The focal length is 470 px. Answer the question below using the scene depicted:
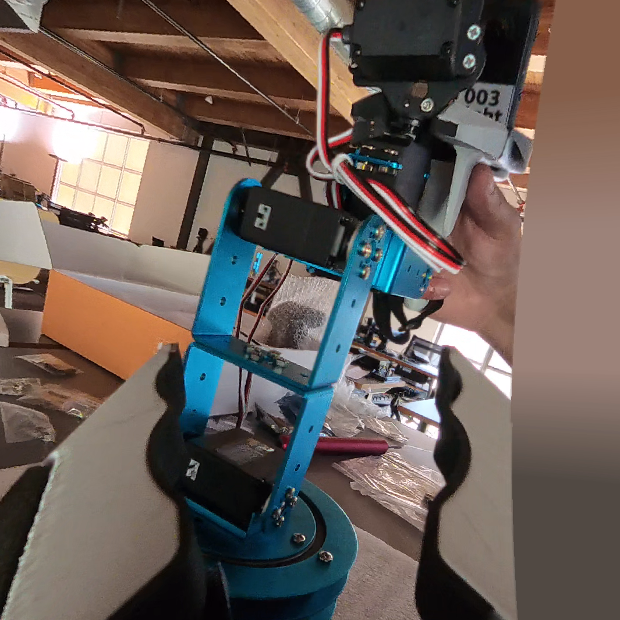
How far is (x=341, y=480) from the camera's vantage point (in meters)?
0.44

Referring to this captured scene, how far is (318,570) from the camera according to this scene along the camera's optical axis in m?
0.17

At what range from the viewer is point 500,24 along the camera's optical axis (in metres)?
0.33

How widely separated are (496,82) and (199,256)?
693 mm

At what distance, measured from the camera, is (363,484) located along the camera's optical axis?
44.5 cm

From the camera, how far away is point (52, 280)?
2.024 feet

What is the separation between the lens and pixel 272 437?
0.50 meters

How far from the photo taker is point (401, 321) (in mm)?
337

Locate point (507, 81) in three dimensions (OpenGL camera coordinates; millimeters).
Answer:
(130, 144, -335)

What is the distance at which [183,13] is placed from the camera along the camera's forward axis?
5412 mm

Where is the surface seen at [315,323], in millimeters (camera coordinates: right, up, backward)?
(9, -27, -694)

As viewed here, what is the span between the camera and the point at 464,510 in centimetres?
7.4

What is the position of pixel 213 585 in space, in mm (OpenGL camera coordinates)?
(-25, -72, -112)

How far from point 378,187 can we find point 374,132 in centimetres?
6.8

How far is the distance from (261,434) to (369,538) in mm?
190
